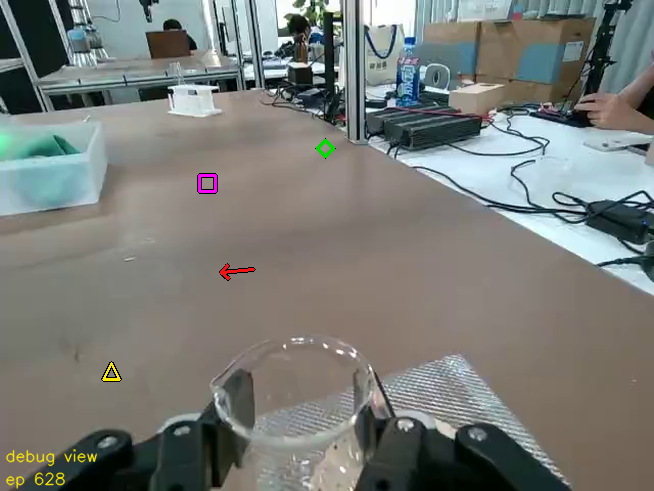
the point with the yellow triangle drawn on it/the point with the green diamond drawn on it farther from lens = point with the green diamond drawn on it
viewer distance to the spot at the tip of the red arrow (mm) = 539
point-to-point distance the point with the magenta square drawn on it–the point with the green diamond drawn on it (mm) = 339
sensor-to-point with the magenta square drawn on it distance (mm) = 845
